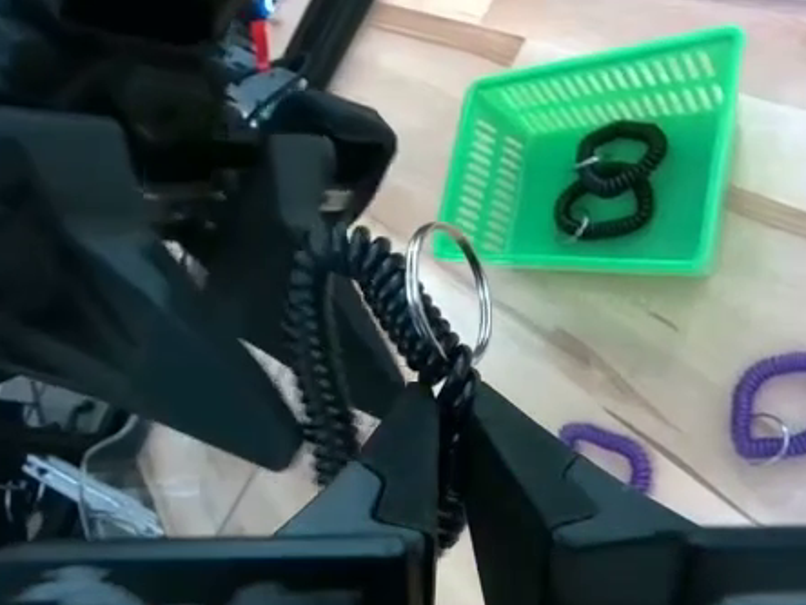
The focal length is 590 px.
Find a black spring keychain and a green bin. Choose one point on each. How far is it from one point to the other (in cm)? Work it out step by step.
Black spring keychain: pixel (609, 178), depth ≈ 32.8 cm
Green bin: pixel (665, 82), depth ≈ 29.9 cm
Difference across the image ≈ 4.7 cm
Depth difference = 32.8 - 29.9 = 2.9 cm
Distance = sqrt(difference across the image^2 + depth difference^2) = sqrt(4.7^2 + 2.9^2) = 5.5 cm
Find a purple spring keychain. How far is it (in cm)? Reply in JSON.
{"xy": [761, 449], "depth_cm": 25.9}
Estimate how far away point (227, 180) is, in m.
0.162
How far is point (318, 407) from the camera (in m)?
0.115
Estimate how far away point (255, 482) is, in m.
0.501
